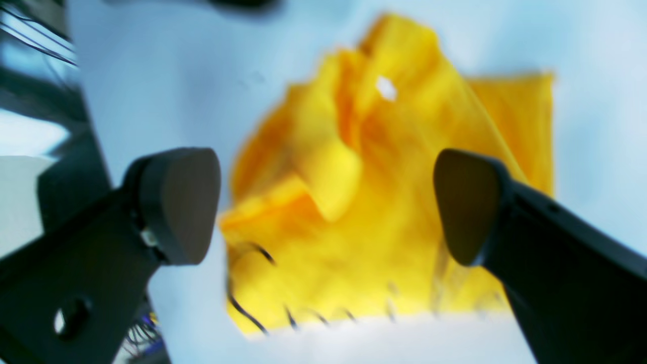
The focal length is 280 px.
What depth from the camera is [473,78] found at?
8.37 inches

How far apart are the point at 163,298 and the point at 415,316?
0.711 ft

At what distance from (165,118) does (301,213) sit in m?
0.18

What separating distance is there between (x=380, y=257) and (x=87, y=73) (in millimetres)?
381

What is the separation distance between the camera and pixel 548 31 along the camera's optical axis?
206 millimetres

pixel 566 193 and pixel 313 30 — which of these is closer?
pixel 566 193

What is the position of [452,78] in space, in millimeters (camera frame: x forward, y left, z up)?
(209, -97, 79)

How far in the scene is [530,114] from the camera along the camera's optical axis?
19.8cm

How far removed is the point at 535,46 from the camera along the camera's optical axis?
0.21 metres

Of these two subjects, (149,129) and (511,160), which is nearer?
(511,160)

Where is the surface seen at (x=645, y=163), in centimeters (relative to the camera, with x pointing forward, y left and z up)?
(17.8, -21.2, 1.3)

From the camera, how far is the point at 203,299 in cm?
23.9

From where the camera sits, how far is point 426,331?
0.638ft

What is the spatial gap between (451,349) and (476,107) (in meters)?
0.17

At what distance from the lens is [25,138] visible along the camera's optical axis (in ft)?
2.42

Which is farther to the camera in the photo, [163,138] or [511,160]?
[163,138]

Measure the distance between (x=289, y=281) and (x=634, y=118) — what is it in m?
0.27

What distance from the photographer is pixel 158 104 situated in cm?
28.4

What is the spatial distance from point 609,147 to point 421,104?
12.7 cm

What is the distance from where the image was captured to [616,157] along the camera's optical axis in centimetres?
18.3

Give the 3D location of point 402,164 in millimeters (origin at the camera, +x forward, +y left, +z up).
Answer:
(208, -59, 13)
